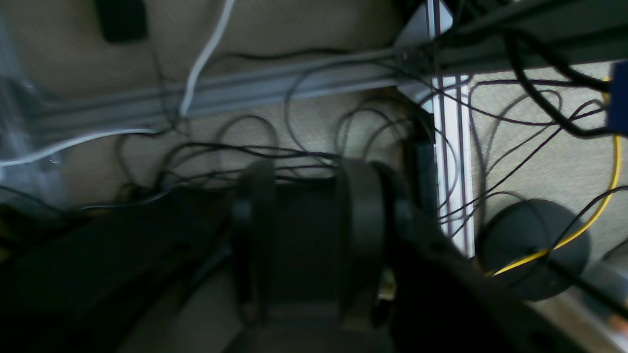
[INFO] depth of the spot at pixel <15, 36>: 0.41 m
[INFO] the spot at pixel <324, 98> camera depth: 0.41 m
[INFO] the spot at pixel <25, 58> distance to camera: 0.41 m
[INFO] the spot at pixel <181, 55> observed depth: 0.41 m
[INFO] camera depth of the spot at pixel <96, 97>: 0.42 m
